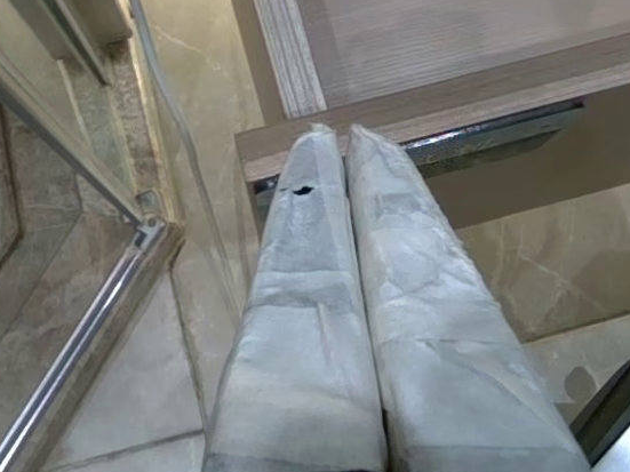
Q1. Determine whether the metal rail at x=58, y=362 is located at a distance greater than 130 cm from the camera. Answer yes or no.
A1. no

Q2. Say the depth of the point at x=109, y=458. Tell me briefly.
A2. From the lens, the point at x=109, y=458 is about 57.8 cm away.

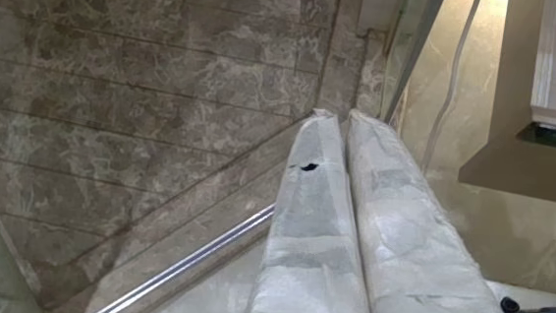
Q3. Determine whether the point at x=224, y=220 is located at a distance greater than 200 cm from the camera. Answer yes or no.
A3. no

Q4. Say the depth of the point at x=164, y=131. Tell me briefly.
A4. From the lens, the point at x=164, y=131 is about 91.9 cm away.

